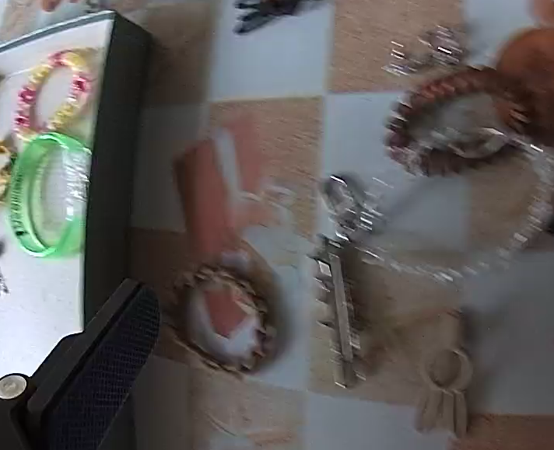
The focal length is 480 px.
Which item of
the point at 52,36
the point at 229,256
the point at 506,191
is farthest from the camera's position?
the point at 52,36

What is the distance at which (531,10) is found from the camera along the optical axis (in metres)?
0.166

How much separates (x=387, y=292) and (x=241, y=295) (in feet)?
0.221

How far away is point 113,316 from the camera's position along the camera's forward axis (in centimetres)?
9.8

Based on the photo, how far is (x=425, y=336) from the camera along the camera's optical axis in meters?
0.181

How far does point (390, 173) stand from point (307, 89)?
0.185 feet

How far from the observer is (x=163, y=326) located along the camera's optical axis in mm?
241

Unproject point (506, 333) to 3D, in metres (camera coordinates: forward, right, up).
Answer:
(0.167, 0.086, -0.045)

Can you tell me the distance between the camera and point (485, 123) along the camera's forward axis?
0.174 meters

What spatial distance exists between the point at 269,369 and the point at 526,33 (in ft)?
0.608

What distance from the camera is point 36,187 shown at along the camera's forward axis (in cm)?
29.0

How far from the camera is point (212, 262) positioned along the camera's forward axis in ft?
0.750

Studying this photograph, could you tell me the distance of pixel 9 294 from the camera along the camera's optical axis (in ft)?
0.979

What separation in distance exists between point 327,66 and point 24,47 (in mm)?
218

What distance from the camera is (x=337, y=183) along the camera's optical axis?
0.201m

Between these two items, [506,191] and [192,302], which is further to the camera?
[192,302]

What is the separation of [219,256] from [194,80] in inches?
3.64

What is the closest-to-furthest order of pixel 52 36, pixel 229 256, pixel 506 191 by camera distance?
pixel 506 191 < pixel 229 256 < pixel 52 36

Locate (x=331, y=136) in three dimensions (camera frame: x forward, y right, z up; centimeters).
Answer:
(20.5, 2.4, 3.9)

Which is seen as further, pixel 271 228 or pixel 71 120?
pixel 71 120

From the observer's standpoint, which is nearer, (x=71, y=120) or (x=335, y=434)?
(x=335, y=434)

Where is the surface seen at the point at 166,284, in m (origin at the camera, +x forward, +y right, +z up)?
(0.241, -0.057, -0.032)

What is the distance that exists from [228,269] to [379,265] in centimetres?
7.2
